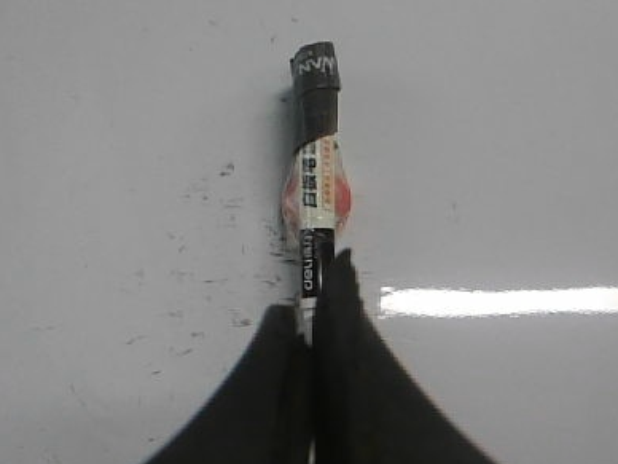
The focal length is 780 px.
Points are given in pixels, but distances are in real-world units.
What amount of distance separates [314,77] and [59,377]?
0.563 feet

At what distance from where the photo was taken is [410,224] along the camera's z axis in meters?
0.344

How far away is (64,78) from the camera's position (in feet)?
1.172

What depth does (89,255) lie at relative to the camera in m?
0.345

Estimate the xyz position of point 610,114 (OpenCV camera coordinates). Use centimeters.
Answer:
(13.6, -5.3, 34.9)

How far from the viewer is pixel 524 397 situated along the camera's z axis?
1.089 ft

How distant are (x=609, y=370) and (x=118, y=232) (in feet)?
0.716

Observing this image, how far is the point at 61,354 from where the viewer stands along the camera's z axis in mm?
339

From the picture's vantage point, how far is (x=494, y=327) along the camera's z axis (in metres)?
0.336

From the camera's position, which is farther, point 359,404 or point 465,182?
point 465,182

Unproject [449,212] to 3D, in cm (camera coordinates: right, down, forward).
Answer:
(6.2, -0.8, 34.4)

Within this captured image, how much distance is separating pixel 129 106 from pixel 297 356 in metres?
0.265

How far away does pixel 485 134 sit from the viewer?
1.144ft

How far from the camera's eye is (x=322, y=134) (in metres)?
0.263

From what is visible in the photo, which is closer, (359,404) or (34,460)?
(359,404)

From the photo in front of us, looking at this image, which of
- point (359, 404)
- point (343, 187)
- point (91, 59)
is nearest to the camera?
point (359, 404)

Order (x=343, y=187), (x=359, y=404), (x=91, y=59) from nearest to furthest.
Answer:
1. (x=359, y=404)
2. (x=343, y=187)
3. (x=91, y=59)

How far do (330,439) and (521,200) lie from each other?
26.4 centimetres

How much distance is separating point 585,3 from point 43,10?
252 millimetres

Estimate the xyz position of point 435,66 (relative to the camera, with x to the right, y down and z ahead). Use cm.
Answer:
(5.8, -7.6, 35.4)

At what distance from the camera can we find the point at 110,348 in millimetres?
339
